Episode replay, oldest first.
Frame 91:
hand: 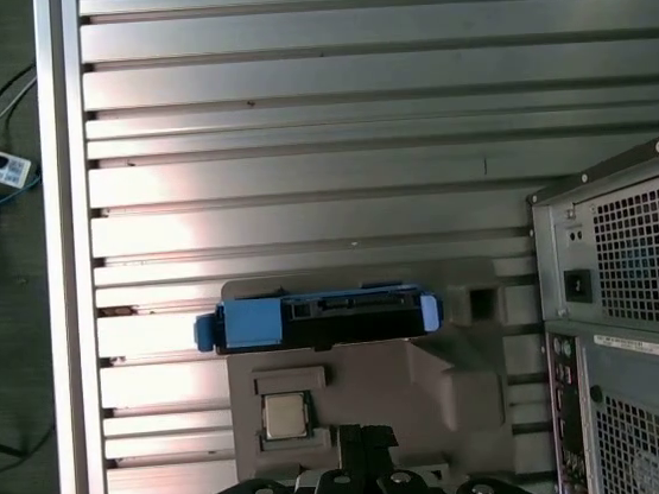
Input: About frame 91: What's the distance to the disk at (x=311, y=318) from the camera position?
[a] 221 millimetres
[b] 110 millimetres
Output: [a]
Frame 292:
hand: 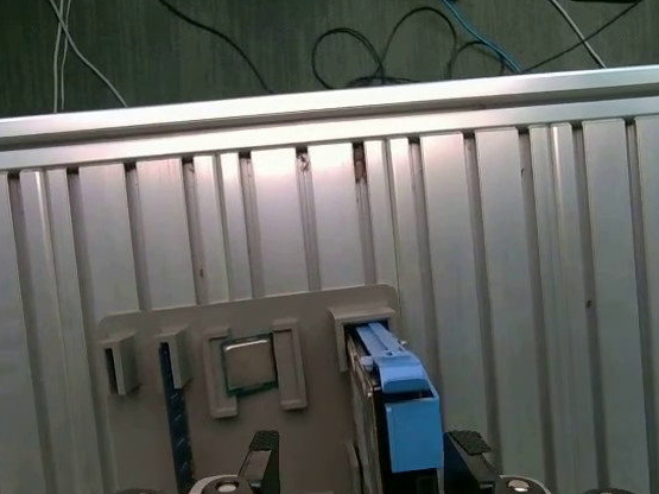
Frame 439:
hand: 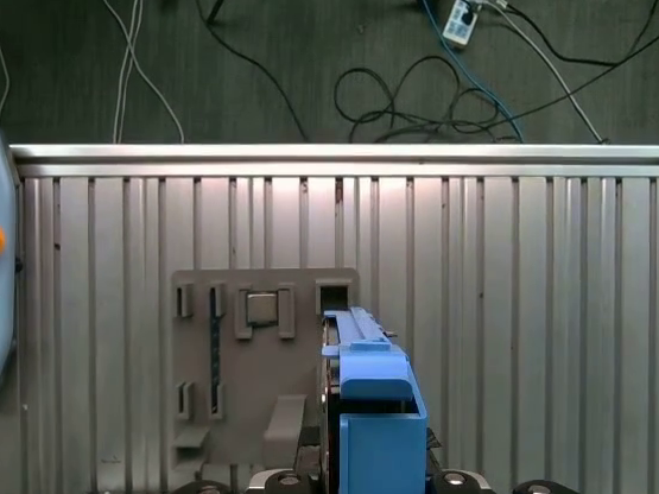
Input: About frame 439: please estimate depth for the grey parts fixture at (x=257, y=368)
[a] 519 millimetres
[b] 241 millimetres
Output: [a]
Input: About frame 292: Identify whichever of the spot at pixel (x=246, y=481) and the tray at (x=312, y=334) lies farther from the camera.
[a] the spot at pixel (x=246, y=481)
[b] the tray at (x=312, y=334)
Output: [b]
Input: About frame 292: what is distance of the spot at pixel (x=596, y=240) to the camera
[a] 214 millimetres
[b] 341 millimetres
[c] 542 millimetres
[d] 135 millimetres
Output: [b]
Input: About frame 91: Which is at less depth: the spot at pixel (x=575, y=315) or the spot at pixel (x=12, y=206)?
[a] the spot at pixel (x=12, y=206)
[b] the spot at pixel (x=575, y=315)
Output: [b]
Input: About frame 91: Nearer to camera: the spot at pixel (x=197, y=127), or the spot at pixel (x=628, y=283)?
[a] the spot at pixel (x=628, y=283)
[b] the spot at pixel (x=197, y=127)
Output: [a]
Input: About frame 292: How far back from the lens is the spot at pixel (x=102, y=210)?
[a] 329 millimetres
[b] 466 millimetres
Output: [a]
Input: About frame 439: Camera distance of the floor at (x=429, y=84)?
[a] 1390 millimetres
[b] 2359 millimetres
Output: [a]
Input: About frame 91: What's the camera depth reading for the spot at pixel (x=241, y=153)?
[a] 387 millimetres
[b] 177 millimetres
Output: [a]
